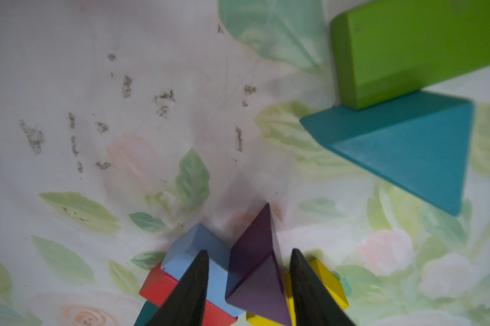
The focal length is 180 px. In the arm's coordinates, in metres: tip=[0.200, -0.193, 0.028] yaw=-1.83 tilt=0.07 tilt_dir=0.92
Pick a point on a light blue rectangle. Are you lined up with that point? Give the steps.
Light blue rectangle: at (217, 276)
Spot straight below the gripper: (251, 261)
Error right in the image ~ -0.018 m
Error up in the image ~ -0.014 m
Image right, in the arm's axes = (cos(yaw), sin(yaw)) = (cos(-1.83), sin(-1.83)) = (-0.256, -0.967)
Image up, in the arm's axes = (-sin(yaw), cos(yaw)) = (0.967, -0.256)
Move = error right * image right + error up * image up = -0.018 * (-0.256, -0.967) + (-0.014) * (0.967, -0.256) = (-0.009, 0.021) m
Target = tip + move = (0.200, -0.193) + (-0.009, 0.021) = (0.191, -0.172) m
Length of the move = sqrt((-0.009)**2 + 0.021**2) = 0.023 m
Lined up (within 0.02 m)? 0.023 >= 0.02, so no
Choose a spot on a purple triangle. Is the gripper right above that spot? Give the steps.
Purple triangle: at (258, 271)
Spot straight below the gripper: (251, 261)
Error right in the image ~ 0.004 m
Error up in the image ~ 0.011 m (measured parallel to the ground, though from here the point appears below the landing spot)
Image right, in the arm's axes = (cos(yaw), sin(yaw)) = (cos(-1.83), sin(-1.83)) = (-0.256, -0.967)
Image up, in the arm's axes = (-sin(yaw), cos(yaw)) = (0.967, -0.256)
Move = error right * image right + error up * image up = 0.004 * (-0.256, -0.967) + 0.011 * (0.967, -0.256) = (0.010, -0.007) m
Target = tip + move = (0.200, -0.193) + (0.010, -0.007) = (0.210, -0.200) m
Length of the move = sqrt(0.010**2 + (-0.007)**2) = 0.012 m
Lined up (within 0.02 m)? 0.012 < 0.02, so yes
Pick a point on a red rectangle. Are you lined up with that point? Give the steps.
Red rectangle: at (162, 287)
Spot straight below the gripper: (251, 261)
Error right in the image ~ -0.052 m
Error up in the image ~ -0.025 m
Image right, in the arm's axes = (cos(yaw), sin(yaw)) = (cos(-1.83), sin(-1.83)) = (-0.256, -0.967)
Image up, in the arm's axes = (-sin(yaw), cos(yaw)) = (0.967, -0.256)
Move = error right * image right + error up * image up = -0.052 * (-0.256, -0.967) + (-0.025) * (0.967, -0.256) = (-0.011, 0.057) m
Target = tip + move = (0.200, -0.193) + (-0.011, 0.057) = (0.189, -0.136) m
Length of the move = sqrt((-0.011)**2 + 0.057**2) = 0.058 m
Lined up (within 0.02 m)? 0.058 >= 0.02, so no
